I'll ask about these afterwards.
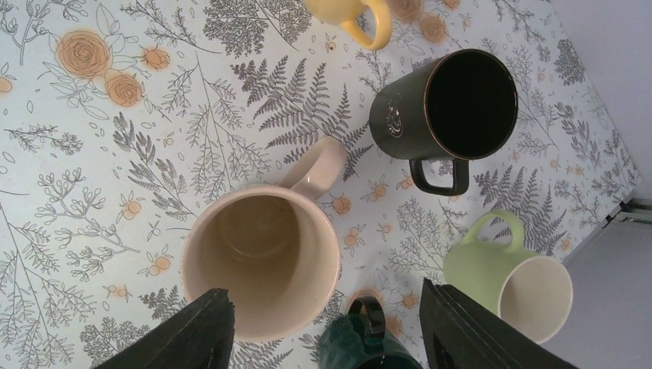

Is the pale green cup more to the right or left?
right

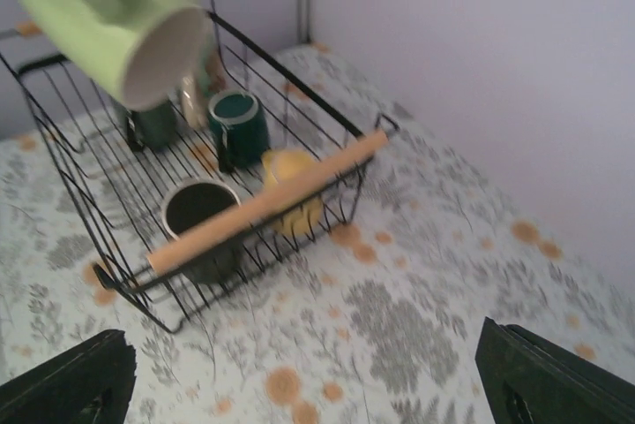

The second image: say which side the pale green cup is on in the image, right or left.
left

